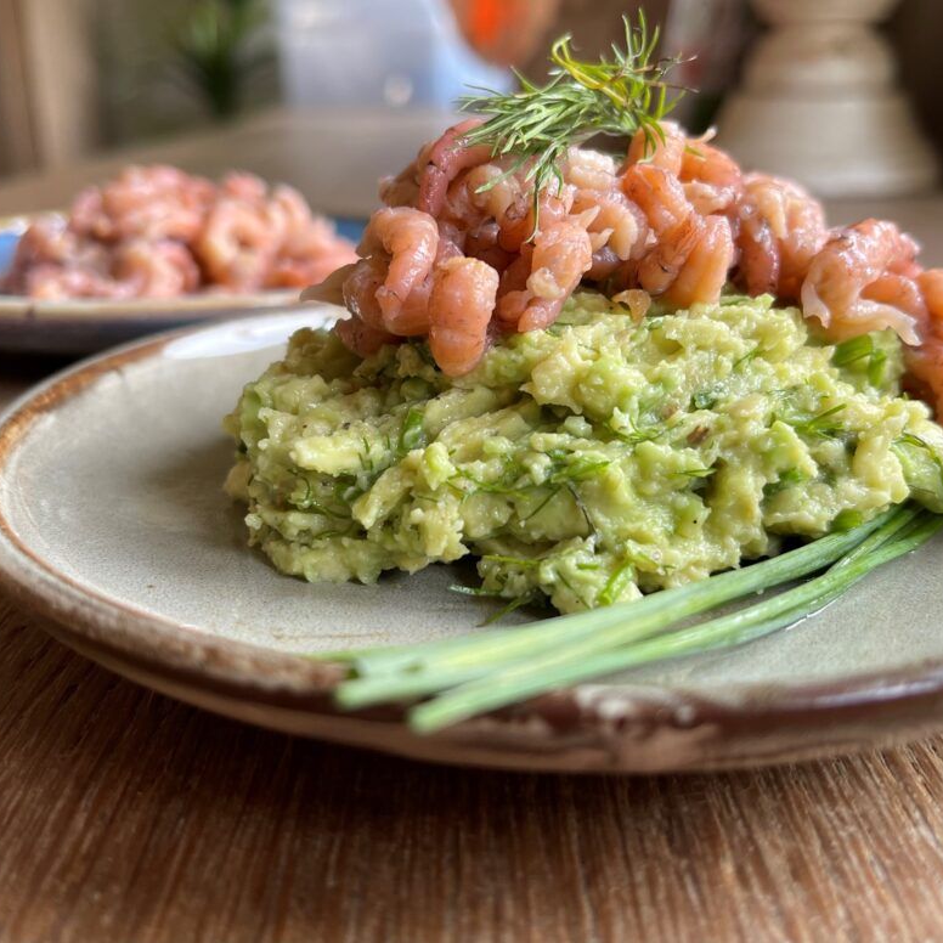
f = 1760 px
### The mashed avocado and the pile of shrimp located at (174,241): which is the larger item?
The mashed avocado.

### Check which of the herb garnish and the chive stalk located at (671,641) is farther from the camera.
The herb garnish.

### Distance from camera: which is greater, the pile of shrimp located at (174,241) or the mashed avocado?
The pile of shrimp.

